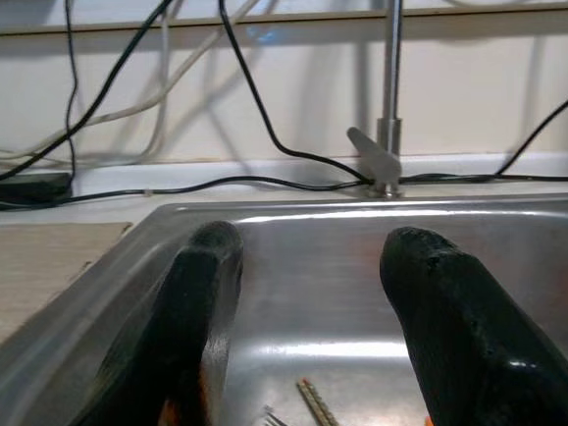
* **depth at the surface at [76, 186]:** 0.503 m.
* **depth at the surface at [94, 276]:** 0.293 m.
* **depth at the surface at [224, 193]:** 0.499 m.
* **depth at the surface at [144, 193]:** 0.498 m.
